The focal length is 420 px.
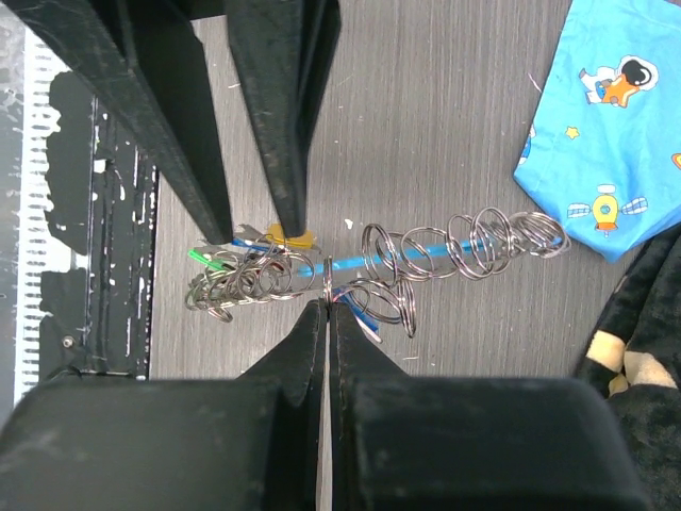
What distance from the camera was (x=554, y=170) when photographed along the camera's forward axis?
0.415 metres

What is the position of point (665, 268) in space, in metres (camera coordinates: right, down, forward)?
(0.328, 0.009, 0.409)

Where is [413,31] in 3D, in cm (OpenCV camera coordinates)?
(7.9, -23.1, 42.0)

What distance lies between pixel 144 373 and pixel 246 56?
0.401 metres

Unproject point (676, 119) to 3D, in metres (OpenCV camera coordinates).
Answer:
(0.339, -0.140, 0.411)

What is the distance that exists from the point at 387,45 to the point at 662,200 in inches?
12.00

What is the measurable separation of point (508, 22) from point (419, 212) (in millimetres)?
215

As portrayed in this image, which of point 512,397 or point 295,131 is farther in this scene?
point 295,131

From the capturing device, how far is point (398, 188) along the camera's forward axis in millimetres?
427

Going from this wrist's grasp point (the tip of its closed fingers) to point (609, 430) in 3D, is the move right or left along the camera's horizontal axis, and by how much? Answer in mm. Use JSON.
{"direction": "right", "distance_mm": 24}

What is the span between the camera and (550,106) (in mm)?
421

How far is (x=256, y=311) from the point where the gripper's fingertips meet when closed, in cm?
28.7

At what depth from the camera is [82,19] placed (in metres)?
0.089

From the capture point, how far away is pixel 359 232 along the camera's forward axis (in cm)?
42.6

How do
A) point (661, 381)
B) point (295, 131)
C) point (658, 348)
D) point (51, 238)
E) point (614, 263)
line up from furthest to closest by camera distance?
point (614, 263) > point (51, 238) > point (658, 348) > point (661, 381) > point (295, 131)

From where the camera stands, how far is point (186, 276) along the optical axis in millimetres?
419

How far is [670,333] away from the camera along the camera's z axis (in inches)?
14.85

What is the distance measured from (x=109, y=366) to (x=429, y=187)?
372 mm

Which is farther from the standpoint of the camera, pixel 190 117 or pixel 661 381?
pixel 661 381

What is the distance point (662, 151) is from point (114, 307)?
0.562 meters

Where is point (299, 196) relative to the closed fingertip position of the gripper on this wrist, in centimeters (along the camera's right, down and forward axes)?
(-0.9, -3.8, -1.9)

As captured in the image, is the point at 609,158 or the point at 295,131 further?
the point at 609,158

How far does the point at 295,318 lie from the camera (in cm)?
42.7

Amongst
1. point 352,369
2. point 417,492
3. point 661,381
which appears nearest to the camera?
point 417,492

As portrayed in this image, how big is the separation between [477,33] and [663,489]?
43.2 centimetres

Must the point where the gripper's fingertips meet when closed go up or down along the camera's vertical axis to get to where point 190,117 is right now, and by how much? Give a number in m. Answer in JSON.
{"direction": "up", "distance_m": 0.061}

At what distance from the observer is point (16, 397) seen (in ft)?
1.359
